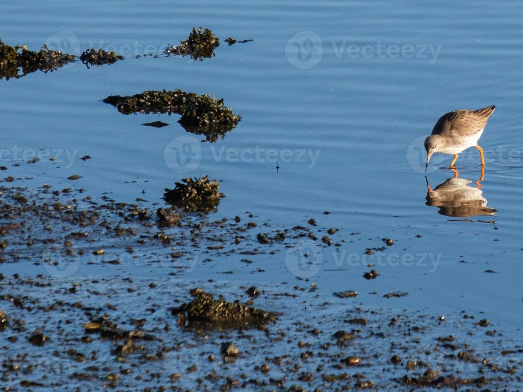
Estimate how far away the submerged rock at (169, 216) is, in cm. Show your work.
Opposite edges: (156, 216), (180, 216)
True size ≈ 30.9 cm
Size in the image = 180 - 156 = 24 px
Focal length ≈ 920 px
Distance from the camera = focal length × true size / size in the image = 920 × 30.9 / 24 = 1184.5 cm
